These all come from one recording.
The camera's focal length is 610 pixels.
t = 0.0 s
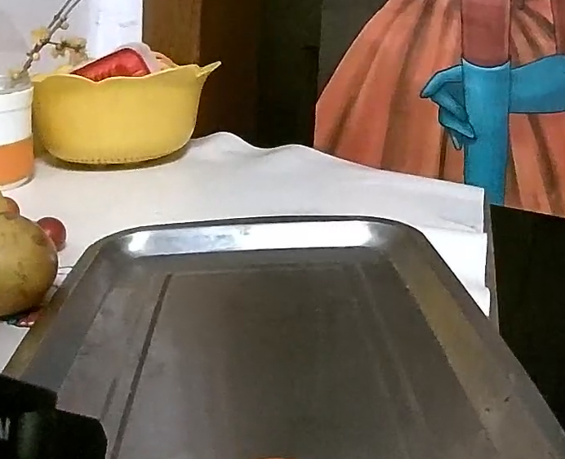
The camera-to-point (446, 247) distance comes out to 16.5 inches.
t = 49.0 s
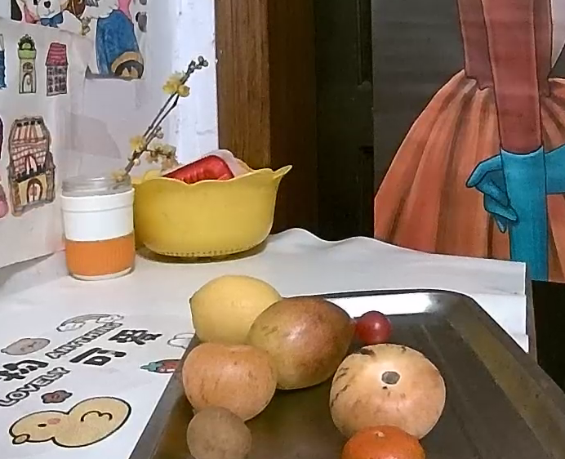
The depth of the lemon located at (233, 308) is 14.7 inches.
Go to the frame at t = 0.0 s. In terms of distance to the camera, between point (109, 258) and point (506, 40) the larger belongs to point (506, 40).
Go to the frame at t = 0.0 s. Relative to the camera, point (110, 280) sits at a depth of 13.5 inches.
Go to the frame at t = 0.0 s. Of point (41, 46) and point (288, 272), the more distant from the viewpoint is point (41, 46).
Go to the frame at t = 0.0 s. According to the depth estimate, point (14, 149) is 21.1 inches from the camera.
